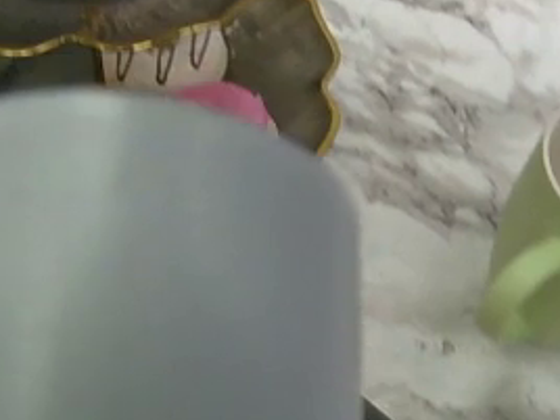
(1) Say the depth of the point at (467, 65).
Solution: 496 mm.
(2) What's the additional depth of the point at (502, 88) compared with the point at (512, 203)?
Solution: 130 mm.
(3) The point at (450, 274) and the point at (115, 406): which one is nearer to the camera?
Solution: The point at (115, 406).
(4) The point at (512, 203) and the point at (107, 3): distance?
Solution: 186 mm.
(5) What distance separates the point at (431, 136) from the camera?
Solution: 462 mm.
